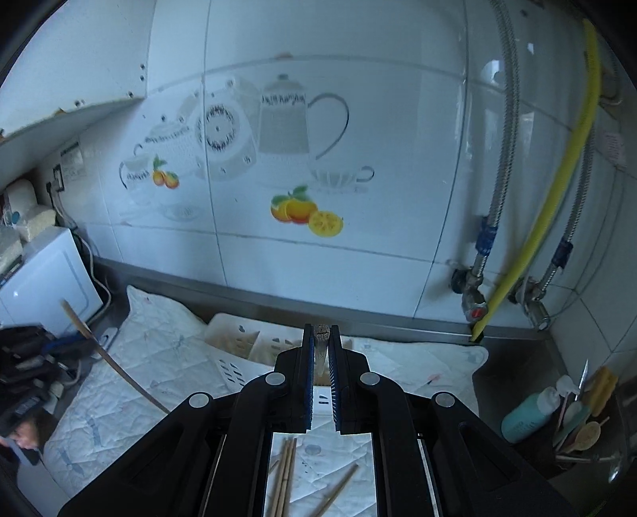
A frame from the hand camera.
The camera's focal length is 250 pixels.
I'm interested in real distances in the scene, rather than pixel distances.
The distance of the point at (215, 275) from the point at (370, 281) is about 27.2 centimeters.
The point at (159, 212) sits 36.8 centimeters from the camera.
Seen from the camera, the point at (157, 205) lies at a depth of 36.0 centimeters.
From the lens, the point at (425, 332) is about 36.2 centimeters away.
Of the two, the point at (380, 222) and the point at (215, 275), the farther is the point at (215, 275).
Along the camera's viewing axis, the point at (370, 281) is 35.9 centimeters out.
